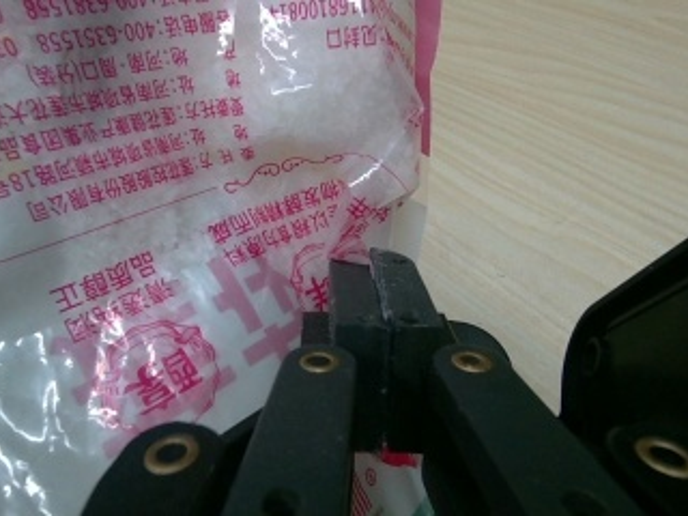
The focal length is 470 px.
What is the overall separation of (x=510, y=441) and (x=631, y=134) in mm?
266

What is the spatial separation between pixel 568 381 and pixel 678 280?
0.133 feet

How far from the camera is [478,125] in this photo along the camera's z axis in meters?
0.289

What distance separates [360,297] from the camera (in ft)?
0.304

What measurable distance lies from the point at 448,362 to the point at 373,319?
0.67 inches

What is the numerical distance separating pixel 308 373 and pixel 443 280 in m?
0.185

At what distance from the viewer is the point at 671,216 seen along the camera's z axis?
0.775ft

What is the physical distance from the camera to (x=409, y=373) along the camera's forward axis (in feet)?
0.266

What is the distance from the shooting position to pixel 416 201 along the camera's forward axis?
0.897 feet

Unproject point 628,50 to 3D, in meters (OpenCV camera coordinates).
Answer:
(0.175, -0.128, 0.292)

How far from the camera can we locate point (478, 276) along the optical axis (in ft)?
0.798

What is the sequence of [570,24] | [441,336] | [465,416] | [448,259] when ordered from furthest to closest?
[570,24] → [448,259] → [441,336] → [465,416]

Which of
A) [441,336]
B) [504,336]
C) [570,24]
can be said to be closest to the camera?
[441,336]

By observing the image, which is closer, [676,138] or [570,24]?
[676,138]

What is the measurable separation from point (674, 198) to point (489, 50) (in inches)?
5.96

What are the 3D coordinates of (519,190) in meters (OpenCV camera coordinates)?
(0.097, -0.038, 0.262)

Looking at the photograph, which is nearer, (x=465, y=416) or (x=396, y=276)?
(x=465, y=416)

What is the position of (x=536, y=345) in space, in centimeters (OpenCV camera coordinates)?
(9.0, 4.1, 22.1)

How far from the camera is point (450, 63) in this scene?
0.320 m

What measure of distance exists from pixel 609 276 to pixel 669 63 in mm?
148

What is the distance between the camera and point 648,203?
24.2 cm

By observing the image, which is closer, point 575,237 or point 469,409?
point 469,409

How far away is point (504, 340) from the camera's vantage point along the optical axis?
0.225 m
